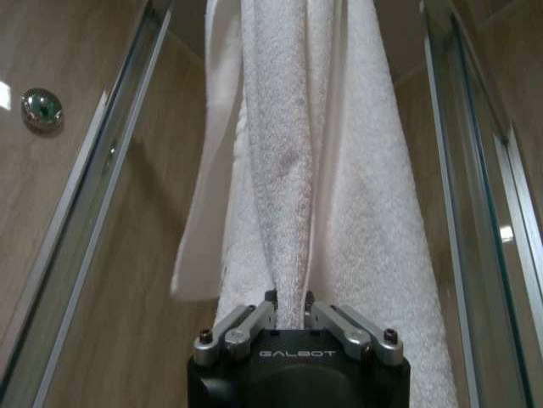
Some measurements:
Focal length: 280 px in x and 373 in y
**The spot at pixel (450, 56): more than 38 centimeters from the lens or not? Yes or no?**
Yes.

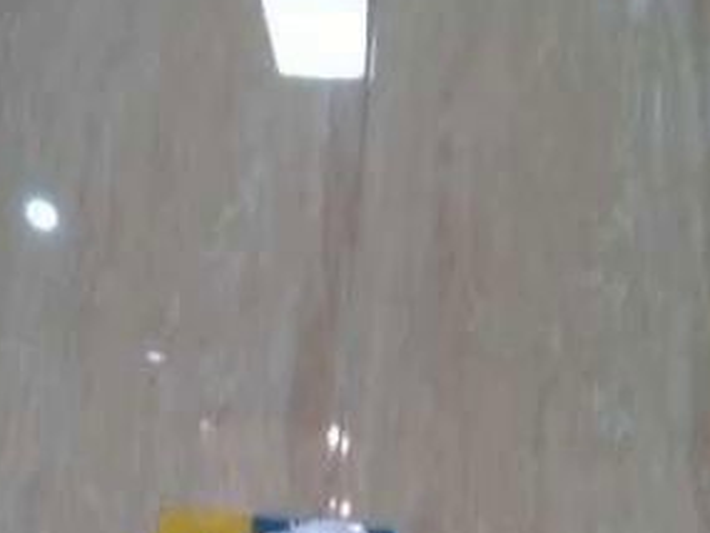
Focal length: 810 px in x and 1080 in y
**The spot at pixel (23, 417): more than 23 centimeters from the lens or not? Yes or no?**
Yes.

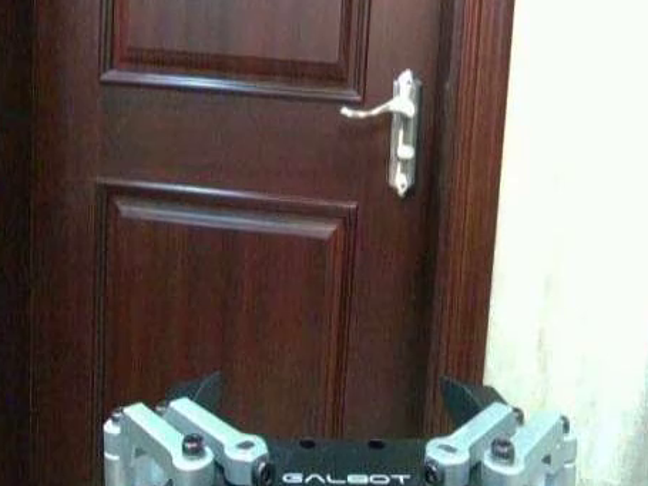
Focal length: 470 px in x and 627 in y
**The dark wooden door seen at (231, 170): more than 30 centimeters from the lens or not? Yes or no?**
Yes.

